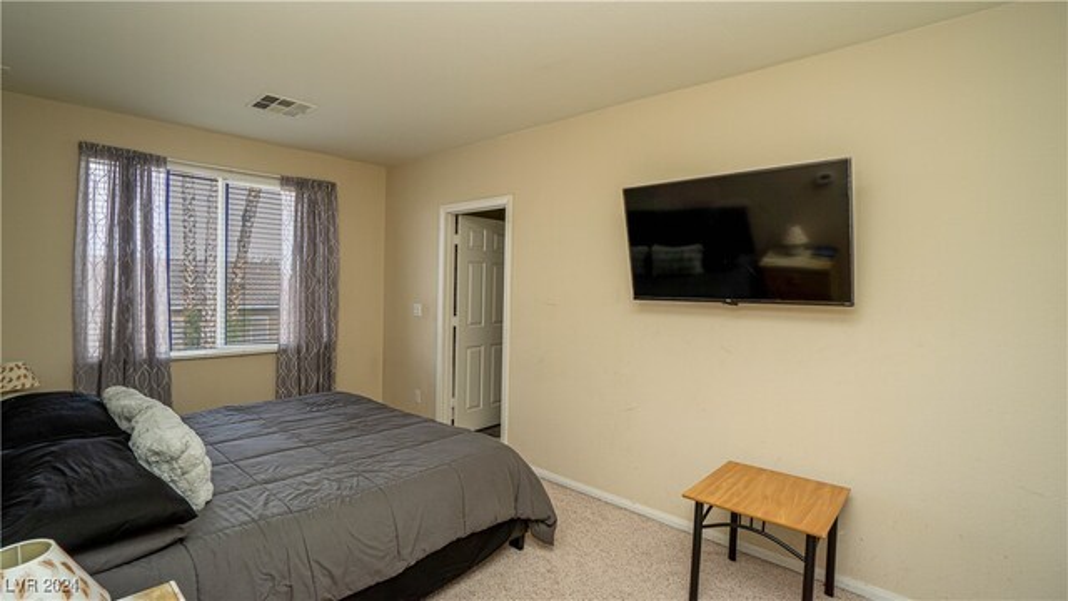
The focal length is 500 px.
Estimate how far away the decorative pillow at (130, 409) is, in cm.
230.7
